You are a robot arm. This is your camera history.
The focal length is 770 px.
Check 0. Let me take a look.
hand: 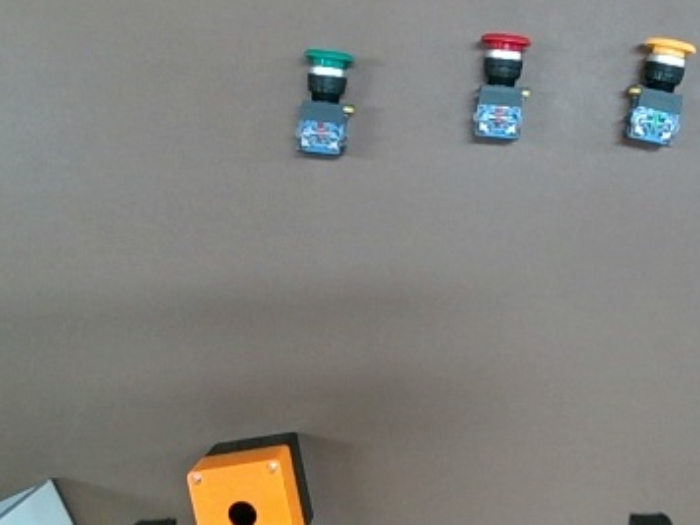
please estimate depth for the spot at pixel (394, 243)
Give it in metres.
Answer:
0.616
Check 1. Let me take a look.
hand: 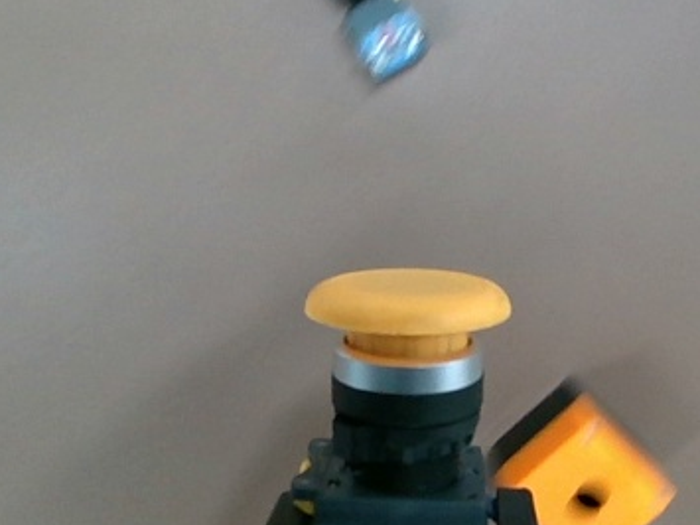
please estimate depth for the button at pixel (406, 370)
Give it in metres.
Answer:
0.143
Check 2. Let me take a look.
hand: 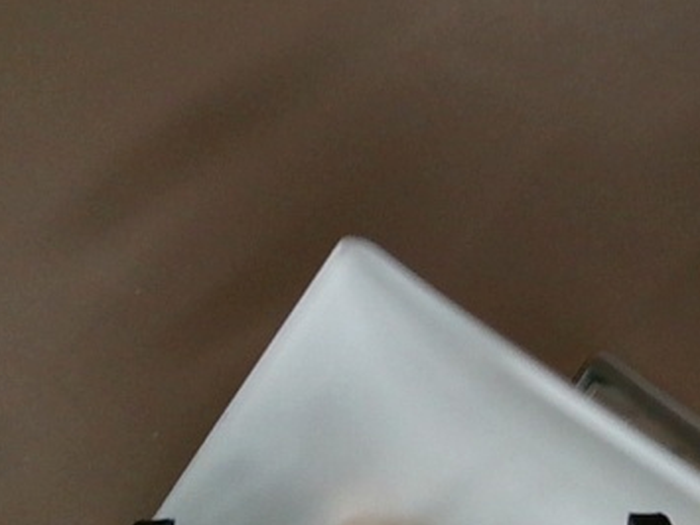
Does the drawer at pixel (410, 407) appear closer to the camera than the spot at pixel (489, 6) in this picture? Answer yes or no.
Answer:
yes
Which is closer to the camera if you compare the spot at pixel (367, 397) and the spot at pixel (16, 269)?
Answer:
spot at pixel (367, 397)
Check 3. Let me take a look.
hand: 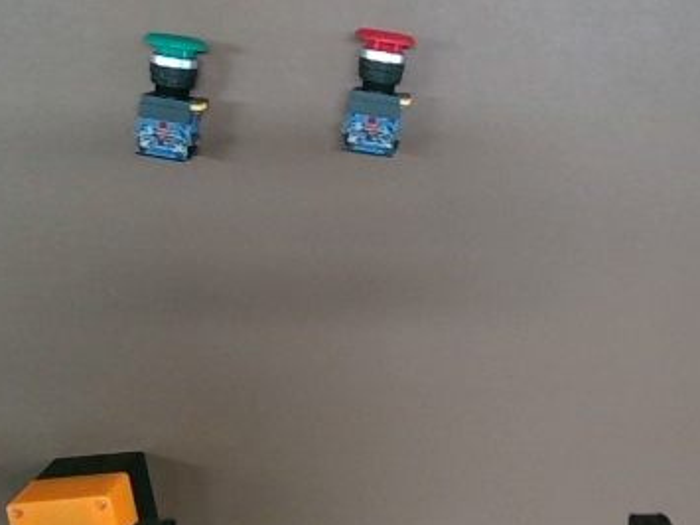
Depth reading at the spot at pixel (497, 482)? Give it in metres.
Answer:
0.580
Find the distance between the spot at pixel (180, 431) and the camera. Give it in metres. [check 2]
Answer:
0.528
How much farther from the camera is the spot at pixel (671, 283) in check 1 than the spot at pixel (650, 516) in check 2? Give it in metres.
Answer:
0.333
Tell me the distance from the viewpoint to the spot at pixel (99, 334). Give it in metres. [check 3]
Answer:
0.586
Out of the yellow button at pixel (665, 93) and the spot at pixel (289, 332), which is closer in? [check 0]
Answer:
yellow button at pixel (665, 93)
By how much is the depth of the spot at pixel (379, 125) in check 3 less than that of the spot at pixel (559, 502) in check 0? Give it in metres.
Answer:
0.129
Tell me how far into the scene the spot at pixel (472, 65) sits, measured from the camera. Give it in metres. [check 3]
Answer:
0.503
